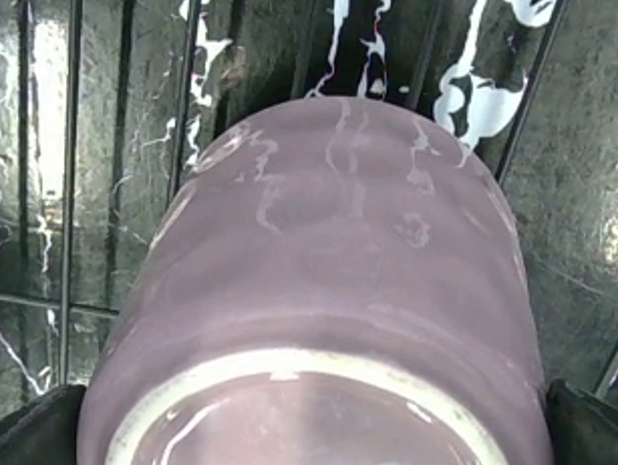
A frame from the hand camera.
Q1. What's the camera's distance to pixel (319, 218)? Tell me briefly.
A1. From where the picture was taken, pixel (319, 218) is about 0.135 metres away.

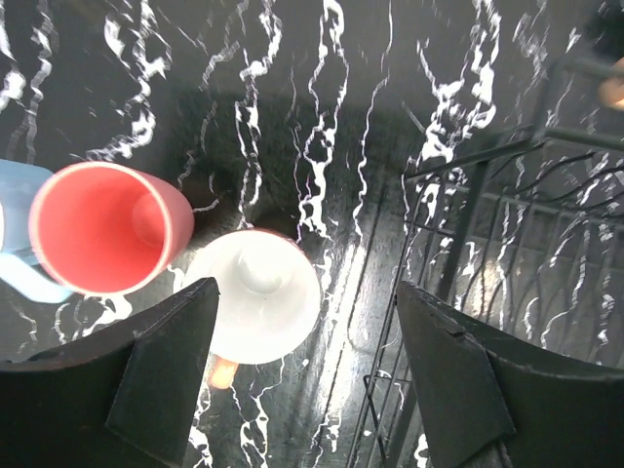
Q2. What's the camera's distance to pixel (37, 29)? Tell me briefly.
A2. From where the picture was taken, pixel (37, 29) is about 0.299 metres away.

